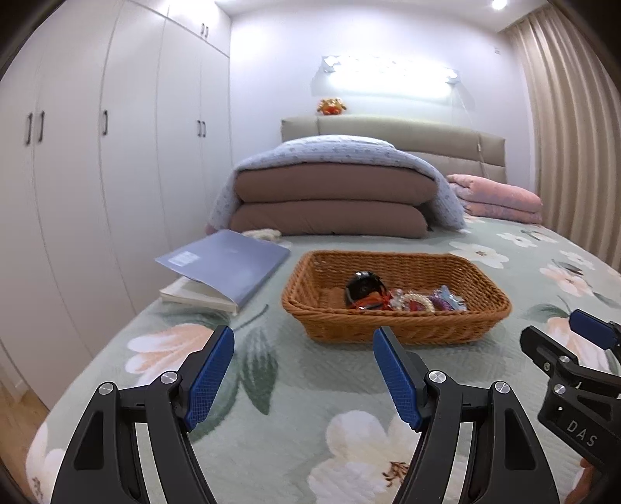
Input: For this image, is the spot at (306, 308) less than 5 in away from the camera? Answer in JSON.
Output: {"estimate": false}
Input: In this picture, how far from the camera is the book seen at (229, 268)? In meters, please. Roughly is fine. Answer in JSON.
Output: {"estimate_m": 0.41}
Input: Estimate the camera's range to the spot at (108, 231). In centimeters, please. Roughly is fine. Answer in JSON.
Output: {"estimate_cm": 78}
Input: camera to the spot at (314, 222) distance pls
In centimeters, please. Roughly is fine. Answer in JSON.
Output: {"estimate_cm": 68}
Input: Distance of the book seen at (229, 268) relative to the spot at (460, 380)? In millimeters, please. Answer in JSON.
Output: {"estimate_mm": 391}
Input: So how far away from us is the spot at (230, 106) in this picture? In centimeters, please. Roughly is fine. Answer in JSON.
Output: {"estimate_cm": 170}
